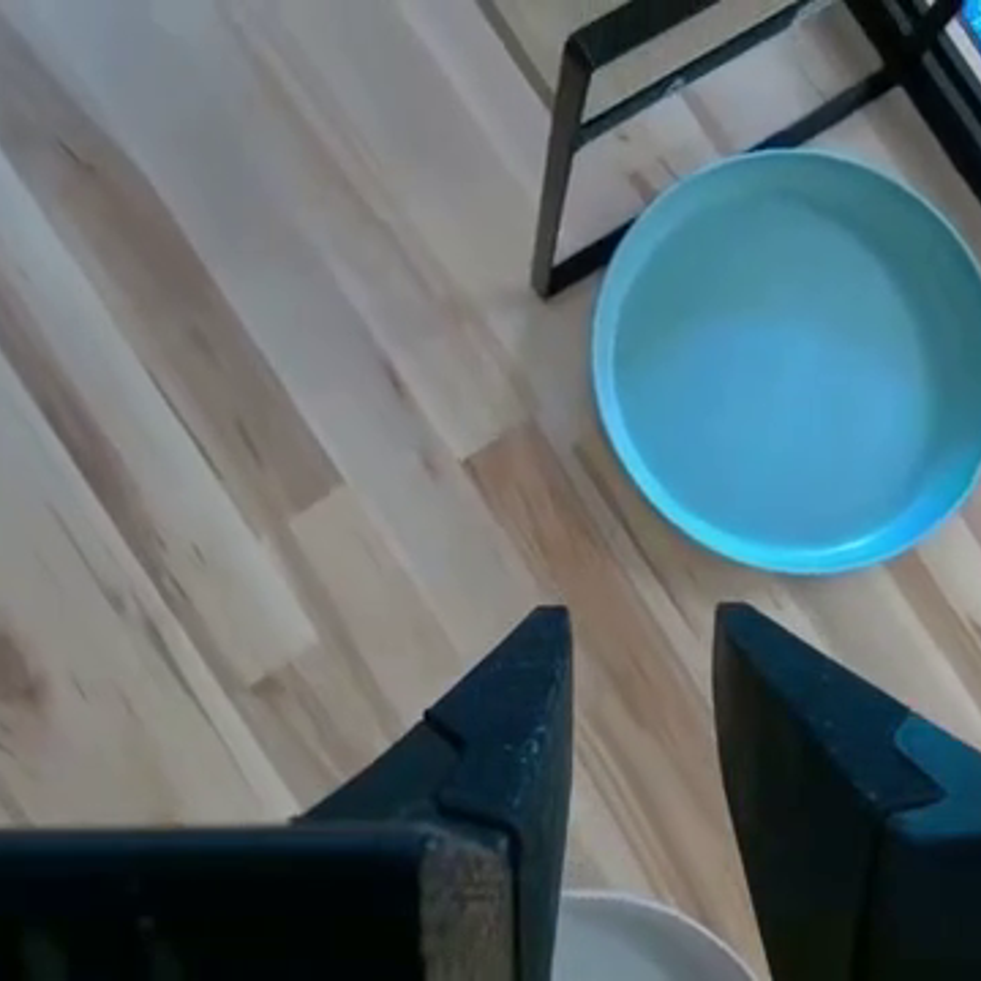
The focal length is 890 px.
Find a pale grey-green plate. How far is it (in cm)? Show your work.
Position in the image: (799, 358)
Opposite edges: (797, 148), (797, 573)
Size in pixels = 573 − 148 = 425 px
True size ≈ 18.8 cm
Distance = focal length × true size ÷ size in pixels = 890 × 18.8 ÷ 425 = 39.4 cm
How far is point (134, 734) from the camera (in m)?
0.357
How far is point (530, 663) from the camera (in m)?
0.086
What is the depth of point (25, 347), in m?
0.365
